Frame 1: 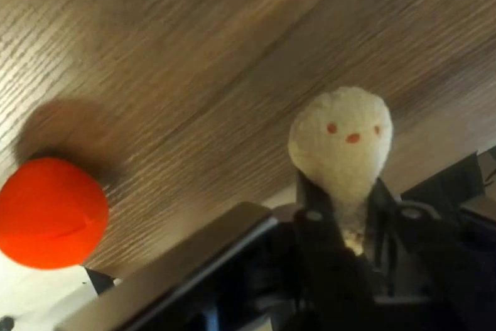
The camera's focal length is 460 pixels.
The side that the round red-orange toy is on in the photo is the left.
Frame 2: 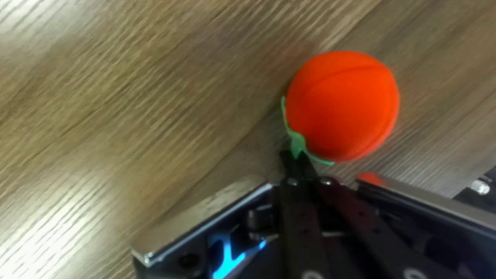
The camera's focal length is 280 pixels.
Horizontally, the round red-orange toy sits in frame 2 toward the right.
